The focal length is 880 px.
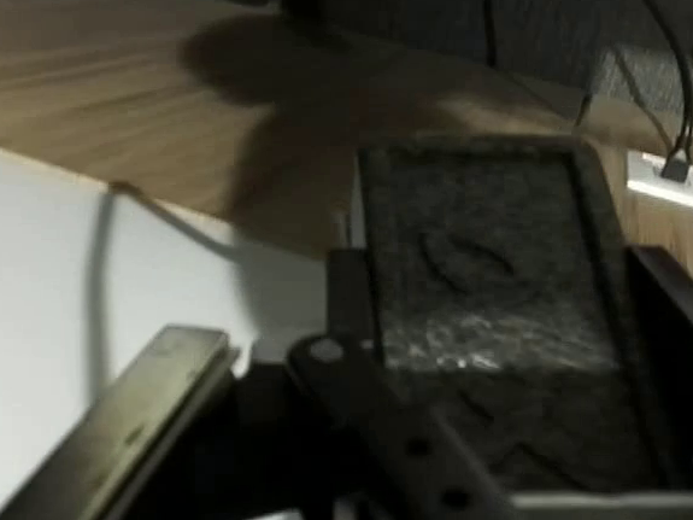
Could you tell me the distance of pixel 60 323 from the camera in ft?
1.27

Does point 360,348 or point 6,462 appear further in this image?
point 6,462

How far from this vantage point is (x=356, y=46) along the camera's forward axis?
120.3 cm

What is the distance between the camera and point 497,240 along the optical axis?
0.532ft

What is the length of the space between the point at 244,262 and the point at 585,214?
1.082ft

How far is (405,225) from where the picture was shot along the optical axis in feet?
0.53

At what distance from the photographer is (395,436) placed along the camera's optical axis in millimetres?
98

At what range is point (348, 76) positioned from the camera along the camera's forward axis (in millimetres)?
998

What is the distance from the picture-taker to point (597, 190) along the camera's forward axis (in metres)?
0.17

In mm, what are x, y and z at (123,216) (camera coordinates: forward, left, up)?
(503, 127, 25)

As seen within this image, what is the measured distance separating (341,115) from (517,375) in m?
0.69

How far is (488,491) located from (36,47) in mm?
819

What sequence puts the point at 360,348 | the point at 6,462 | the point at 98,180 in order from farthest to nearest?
the point at 98,180, the point at 6,462, the point at 360,348

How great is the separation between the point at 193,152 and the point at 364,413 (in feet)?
1.78

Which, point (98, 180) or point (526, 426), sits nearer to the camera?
point (526, 426)

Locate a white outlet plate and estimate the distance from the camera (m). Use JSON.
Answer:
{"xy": [687, 193], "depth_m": 0.805}

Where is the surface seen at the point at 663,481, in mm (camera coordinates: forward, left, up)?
(137, -48, -34)

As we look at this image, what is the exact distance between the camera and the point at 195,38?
1018mm
